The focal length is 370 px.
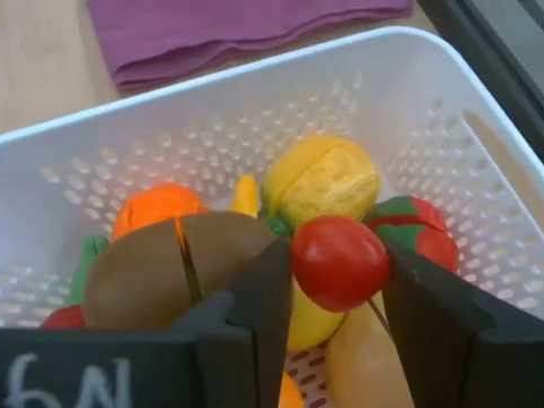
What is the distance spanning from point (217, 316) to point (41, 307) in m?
0.116

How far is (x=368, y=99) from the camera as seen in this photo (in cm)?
17.5

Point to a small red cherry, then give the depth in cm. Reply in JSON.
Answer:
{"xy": [340, 263], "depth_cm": 9.2}

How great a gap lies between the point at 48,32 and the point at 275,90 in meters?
0.197

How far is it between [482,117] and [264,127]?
0.092 metres

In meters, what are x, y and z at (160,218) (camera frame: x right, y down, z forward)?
(-0.045, 0.006, 0.153)

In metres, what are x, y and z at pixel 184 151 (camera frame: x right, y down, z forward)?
(-0.038, -0.023, 0.163)

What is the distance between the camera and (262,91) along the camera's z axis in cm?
15.0

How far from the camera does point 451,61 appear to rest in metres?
0.143

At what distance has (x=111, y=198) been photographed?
16.8 centimetres

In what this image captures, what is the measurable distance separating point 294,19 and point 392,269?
0.218m

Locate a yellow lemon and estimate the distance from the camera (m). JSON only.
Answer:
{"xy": [321, 180], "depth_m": 0.164}

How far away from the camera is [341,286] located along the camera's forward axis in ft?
0.303

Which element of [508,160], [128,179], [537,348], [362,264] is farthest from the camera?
[128,179]

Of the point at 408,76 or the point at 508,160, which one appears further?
the point at 408,76

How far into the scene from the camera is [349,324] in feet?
0.510

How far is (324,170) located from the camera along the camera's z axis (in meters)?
0.165

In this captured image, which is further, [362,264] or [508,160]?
[508,160]

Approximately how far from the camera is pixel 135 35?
0.245 meters

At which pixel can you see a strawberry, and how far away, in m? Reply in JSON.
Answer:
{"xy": [417, 227], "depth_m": 0.165}
